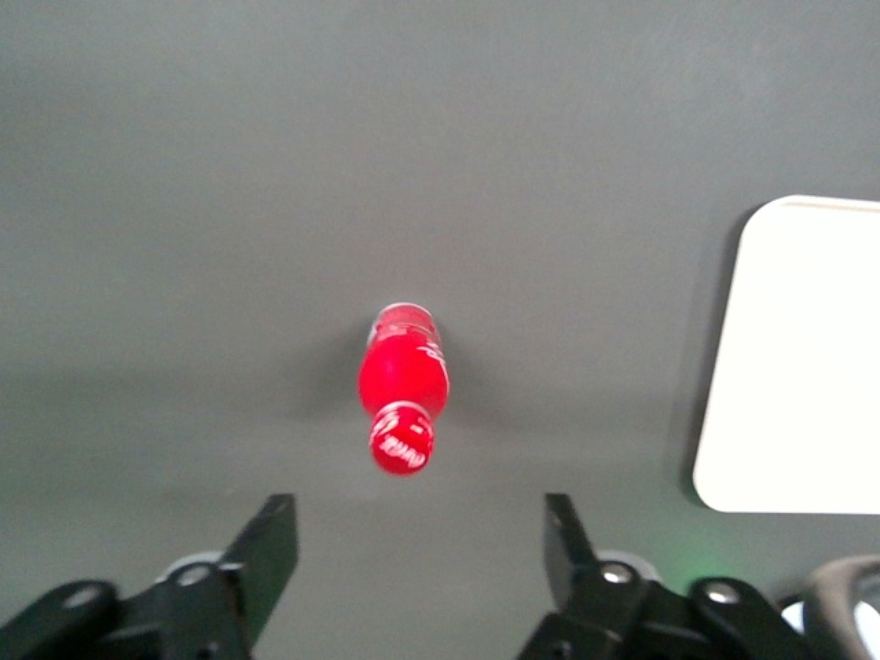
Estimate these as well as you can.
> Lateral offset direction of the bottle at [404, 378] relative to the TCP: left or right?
For the bottle at [404, 378], it's left.
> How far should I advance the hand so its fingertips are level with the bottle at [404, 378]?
4.8 inches in the pointing direction.
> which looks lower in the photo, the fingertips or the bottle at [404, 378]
The fingertips are lower in the photo.
